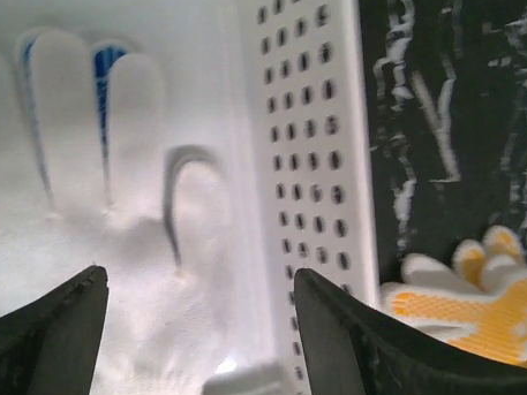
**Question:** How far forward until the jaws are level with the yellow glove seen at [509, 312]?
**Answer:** It's 70 millimetres.

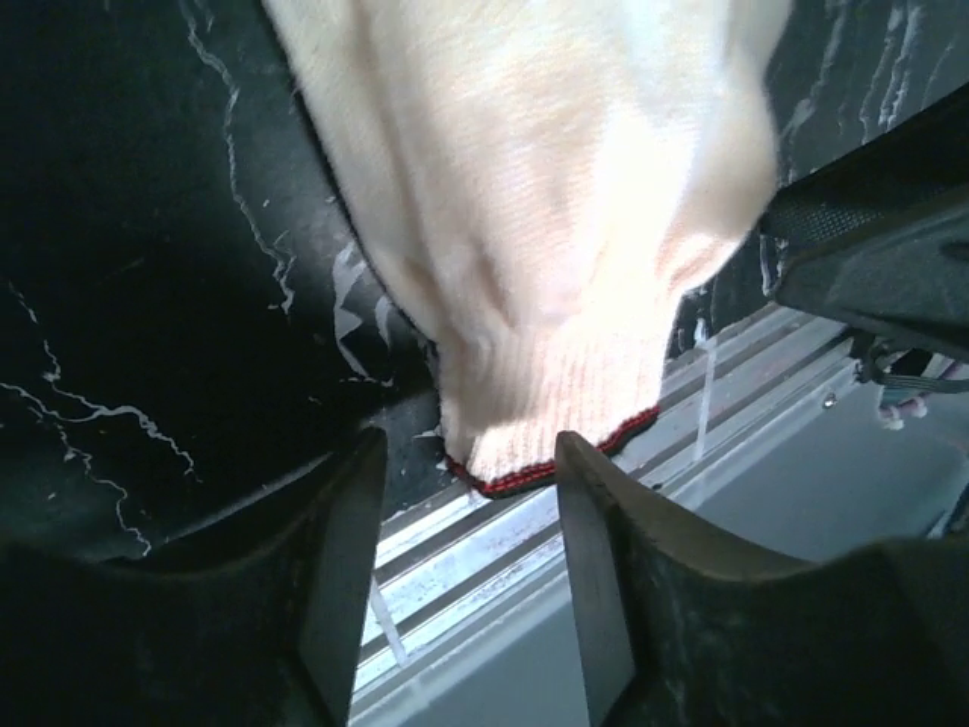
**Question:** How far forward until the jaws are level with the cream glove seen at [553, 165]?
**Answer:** It's 25 millimetres.

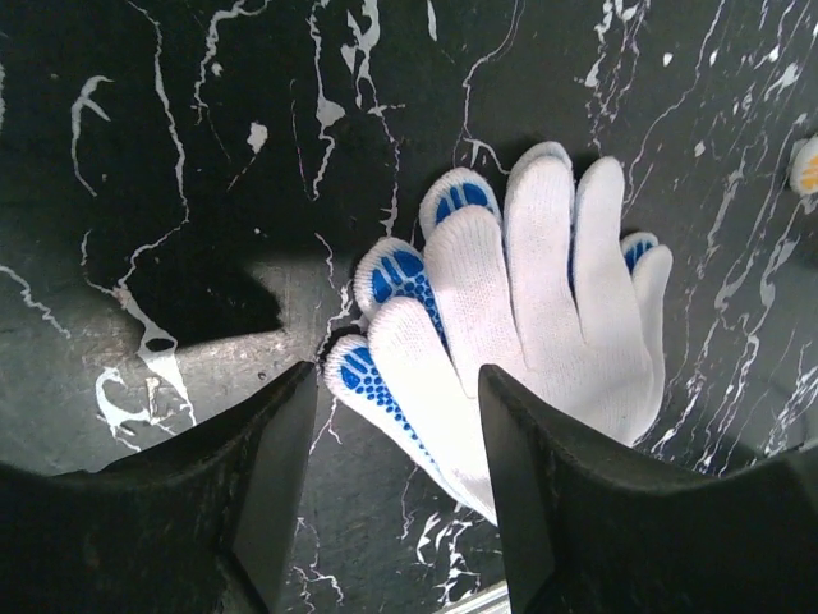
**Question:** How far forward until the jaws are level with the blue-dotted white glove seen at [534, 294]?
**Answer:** It's 45 millimetres.

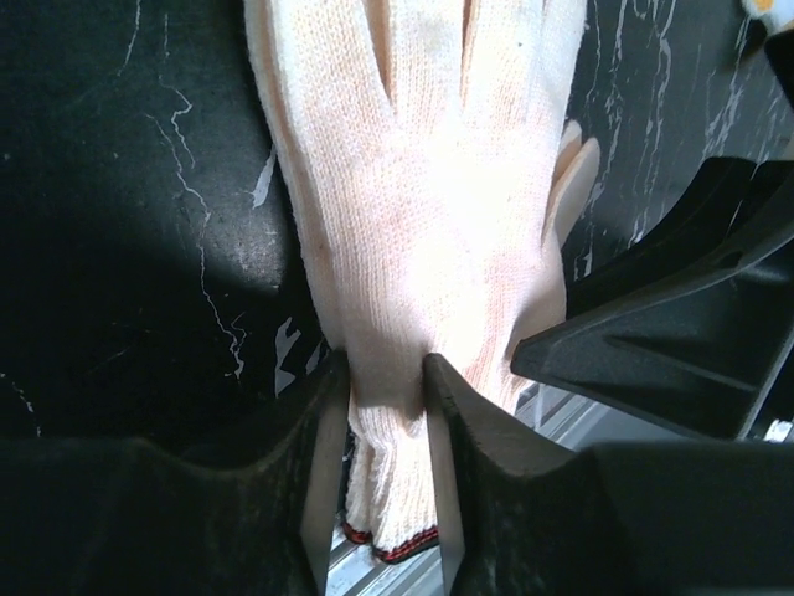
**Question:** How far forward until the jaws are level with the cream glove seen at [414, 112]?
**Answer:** It's 33 millimetres.

